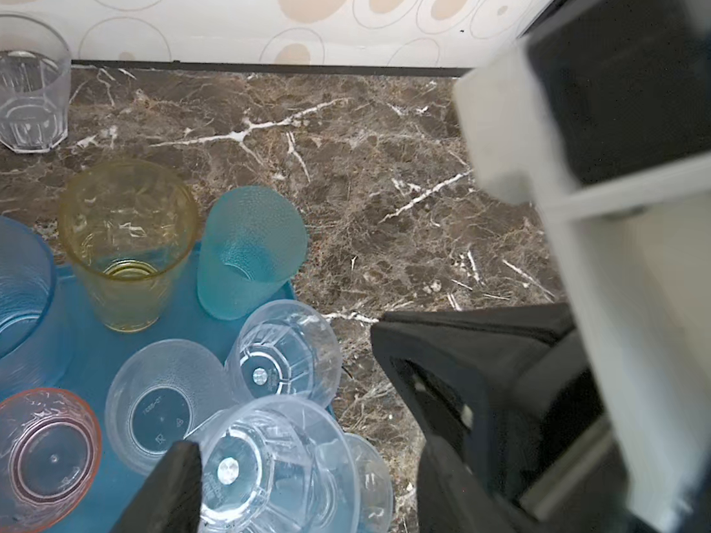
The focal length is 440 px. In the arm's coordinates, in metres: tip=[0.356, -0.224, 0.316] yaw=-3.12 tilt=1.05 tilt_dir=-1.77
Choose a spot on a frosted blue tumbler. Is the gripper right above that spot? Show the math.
Frosted blue tumbler: at (236, 281)
Where the gripper would land: (164, 493)
Gap right in the image ~ 0.021 m
Gap up in the image ~ 0.125 m
Image right, in the arm's axes = (cos(yaw), sin(yaw)) = (cos(-3.12), sin(-3.12)) = (-1.000, -0.022)
Image up, in the arm's axes = (-sin(yaw), cos(yaw)) = (0.022, -1.000)
Move = gap right * image right + gap up * image up = 0.021 * (-1.000, -0.022) + 0.125 * (0.022, -1.000) = (-0.018, -0.125) m
Target = tip + move = (0.356, -0.224) + (-0.018, -0.125) = (0.338, -0.349) m
Length of the move = sqrt((-0.018)**2 + (-0.125)**2) = 0.126 m
Lined up (within 0.02 m)? 0.126 >= 0.02, so no
